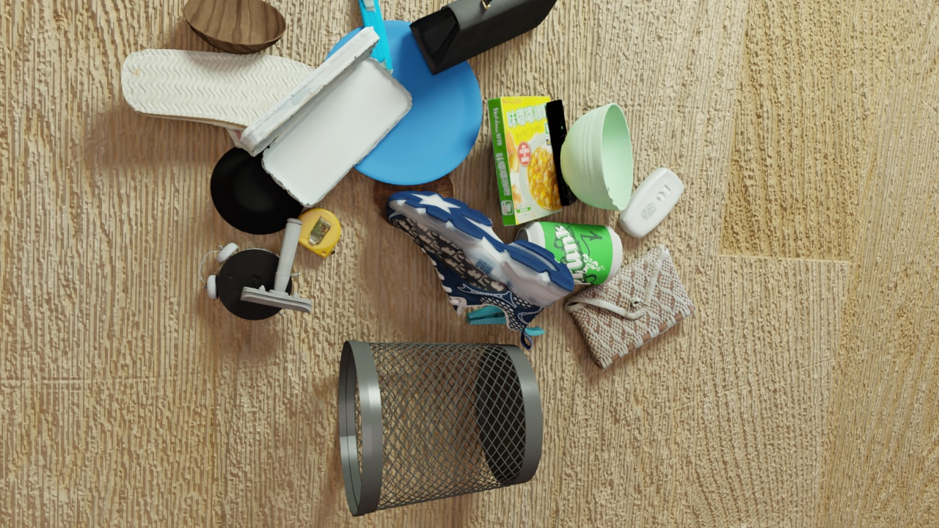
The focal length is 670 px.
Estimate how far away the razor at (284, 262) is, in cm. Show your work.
Edges: (291, 218), (291, 310)
Real span across the line of sight ≈ 11.8 cm
Span in pixels = 310 − 218 = 92 px
Distance = focal length × real span ÷ span in pixels = 670 × 11.8 ÷ 92 = 85.9 cm
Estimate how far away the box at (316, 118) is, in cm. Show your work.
Edges: (245, 150), (377, 35)
Real span across the line of sight ≈ 21.1 cm
Span in pixels = √((377 − 245)² + (150 − 35)²) = 175 px
Distance = focal length × real span ÷ span in pixels = 670 × 21.1 ÷ 175 = 80.8 cm
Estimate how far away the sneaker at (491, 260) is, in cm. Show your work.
Edges: (387, 199), (562, 297)
Real span across the line of sight ≈ 26.8 cm
Span in pixels = √((562 − 387)² + (297 − 199)²) = 201 px
Distance = focal length × real span ÷ span in pixels = 670 × 26.8 ÷ 201 = 89.3 cm
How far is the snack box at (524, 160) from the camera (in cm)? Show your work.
Edges: (518, 96), (531, 220)
Real span across the line of sight ≈ 17.2 cm
Span in pixels = √((531 − 518)² + (220 − 96)²) = 125 px
Distance = focal length × real span ÷ span in pixels = 670 × 17.2 ÷ 125 = 92.2 cm
